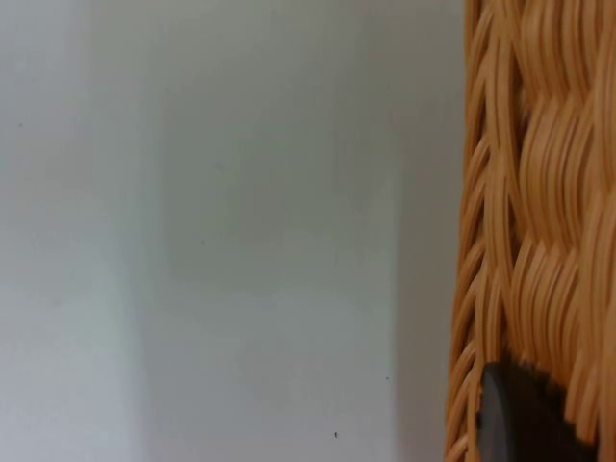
the point at (x=129, y=359) observed depth	19 centimeters.
farther of the point at (x=347, y=227) and the point at (x=2, y=72)	The point at (x=347, y=227).
estimated 3D distance, the point at (x=123, y=168) to the point at (x=149, y=14)	5 centimeters.
